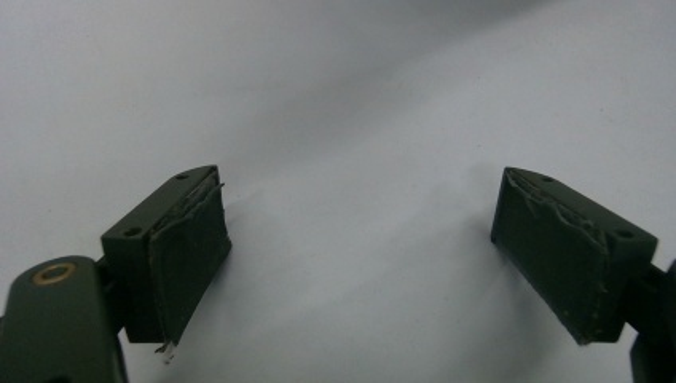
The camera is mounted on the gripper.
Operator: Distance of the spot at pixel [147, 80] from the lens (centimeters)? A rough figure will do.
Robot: Estimated at 13 cm.
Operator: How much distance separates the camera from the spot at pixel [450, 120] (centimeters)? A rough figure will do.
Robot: That's 12 cm.
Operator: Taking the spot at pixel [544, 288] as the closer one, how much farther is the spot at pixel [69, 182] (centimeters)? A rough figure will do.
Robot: That's about 4 cm.
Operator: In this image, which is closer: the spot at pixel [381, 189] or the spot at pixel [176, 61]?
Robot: The spot at pixel [381, 189] is in front.
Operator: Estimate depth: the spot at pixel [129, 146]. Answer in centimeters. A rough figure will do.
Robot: About 12 cm from the camera.
